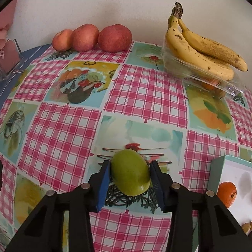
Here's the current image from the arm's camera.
Which one's nearer, the smooth green fruit located at <130, 176> or the point at <167, 100>?
the smooth green fruit located at <130, 176>

Is the point at <148, 62> nearer the camera than the point at <137, 142>, or is it the reverse?
the point at <137, 142>

Can you tell me whether the point at <219, 74> or the point at <28, 111> is closer to the camera?
the point at <219, 74>

How far are the smooth green fruit located at <130, 176> and the point at <148, 62> from each other? Give it in cm.
22.7 centimetres

How far do you reckon the point at <167, 100> is from the point at <141, 128>? Give it in cm.
6.6 centimetres

From the camera, how far is the point at <141, 128>? Give it in cm.
15.7 centimetres

how far away is the point at <134, 130> from the camera in this shot
Give it in cm.
15.6 centimetres

How far apart, point to point, are the point at <137, 142> and the point at <134, 130>? Give it in cm.
1.7 centimetres

